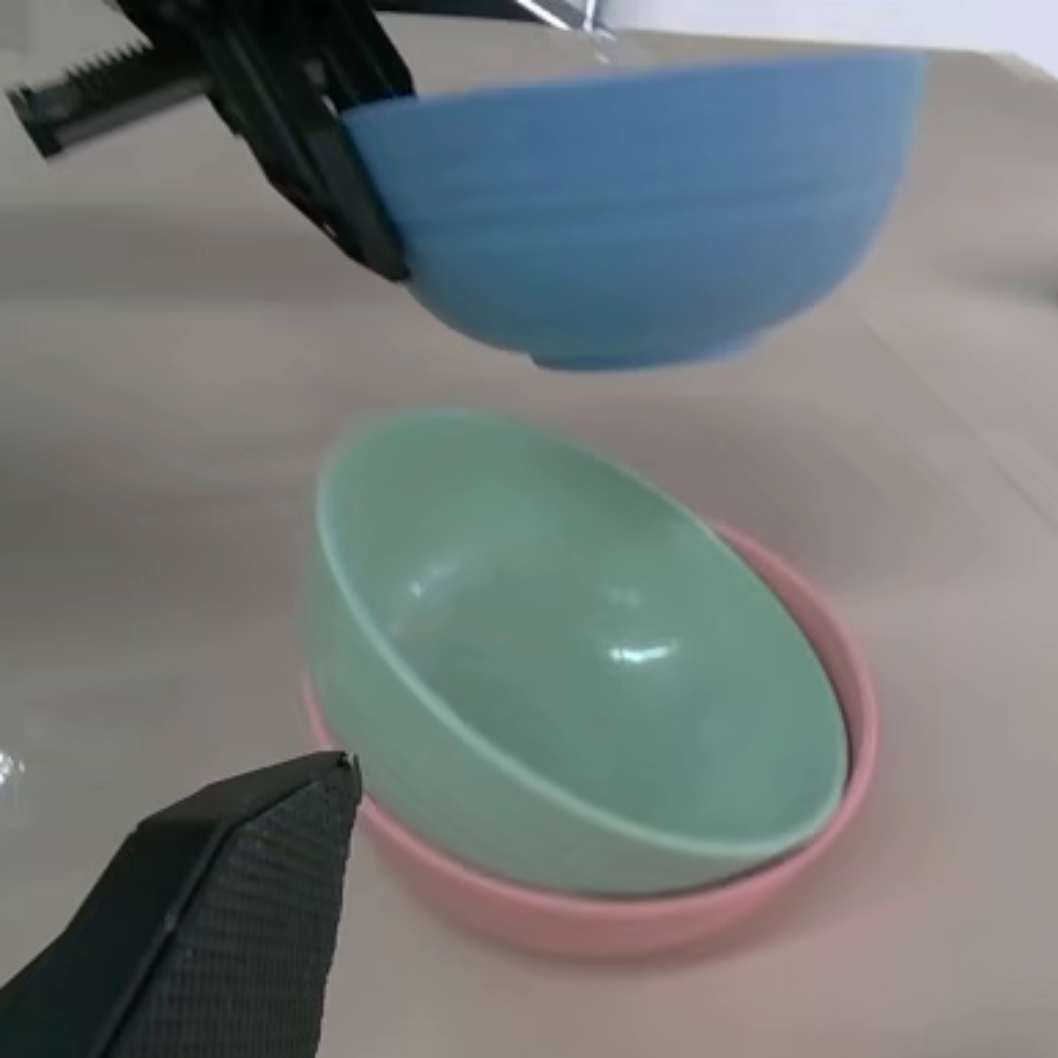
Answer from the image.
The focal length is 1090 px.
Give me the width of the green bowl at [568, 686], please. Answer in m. 0.12 meters
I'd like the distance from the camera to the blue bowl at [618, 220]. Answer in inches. 8 inches
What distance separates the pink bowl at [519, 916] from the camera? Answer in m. 0.22 meters
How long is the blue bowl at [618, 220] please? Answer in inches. 4 inches
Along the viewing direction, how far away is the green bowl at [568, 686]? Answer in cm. 29 centimeters
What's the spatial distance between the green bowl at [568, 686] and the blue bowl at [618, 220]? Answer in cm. 13 centimeters
